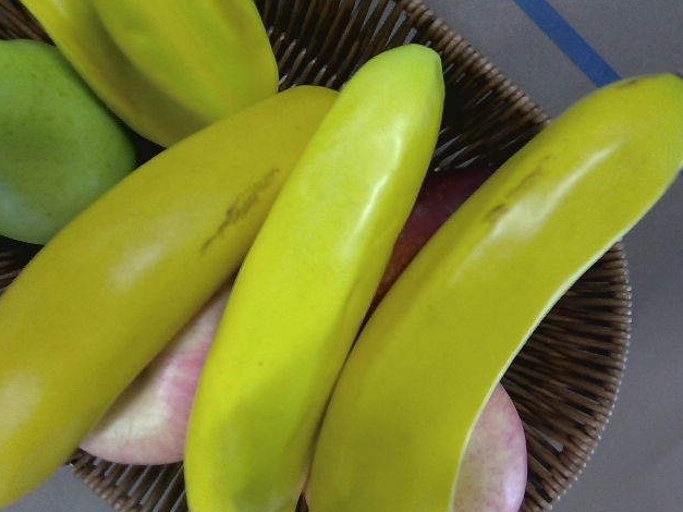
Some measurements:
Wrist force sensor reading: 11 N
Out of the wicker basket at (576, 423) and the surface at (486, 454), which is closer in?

surface at (486, 454)

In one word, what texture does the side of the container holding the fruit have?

Woven

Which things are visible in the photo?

The photo shows several bananas, a star fruit-like yellow item, a green fruit, pinkish and dark red fruits, a brown wicker basket and a blue line on a grey surface.

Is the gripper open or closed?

The gripper is not visible in the photo, so its state cannot be determined.

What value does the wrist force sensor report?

The wrist force sensor reports 11 N.

